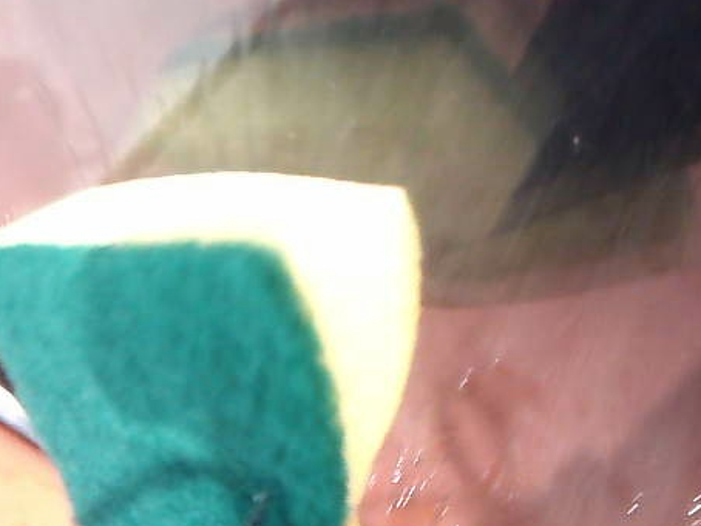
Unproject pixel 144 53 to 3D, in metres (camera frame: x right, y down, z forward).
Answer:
(-0.140, -0.142, 0.474)

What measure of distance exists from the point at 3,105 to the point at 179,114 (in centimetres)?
10.5

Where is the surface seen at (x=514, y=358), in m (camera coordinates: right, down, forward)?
(0.096, 0.056, 0.410)

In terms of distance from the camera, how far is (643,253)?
0.458m

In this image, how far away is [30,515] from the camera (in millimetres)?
334

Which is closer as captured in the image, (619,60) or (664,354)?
(664,354)

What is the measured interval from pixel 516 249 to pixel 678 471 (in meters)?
0.154

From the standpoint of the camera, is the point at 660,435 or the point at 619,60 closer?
the point at 660,435

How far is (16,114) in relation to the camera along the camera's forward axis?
1.431 feet

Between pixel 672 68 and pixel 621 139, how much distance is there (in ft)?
0.312

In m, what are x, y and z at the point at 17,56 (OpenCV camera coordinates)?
(-0.216, -0.134, 0.457)

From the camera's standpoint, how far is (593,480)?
1.260ft

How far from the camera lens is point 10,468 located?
0.341 meters

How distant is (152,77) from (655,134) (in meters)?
0.360

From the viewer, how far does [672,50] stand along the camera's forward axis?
0.551m

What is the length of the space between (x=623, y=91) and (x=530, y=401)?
26.5 cm

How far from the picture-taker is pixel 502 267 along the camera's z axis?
0.437 meters

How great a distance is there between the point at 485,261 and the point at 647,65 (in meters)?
0.237

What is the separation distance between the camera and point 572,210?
46.6cm

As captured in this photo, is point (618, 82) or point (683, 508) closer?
point (683, 508)

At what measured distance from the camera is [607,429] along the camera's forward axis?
39.8cm
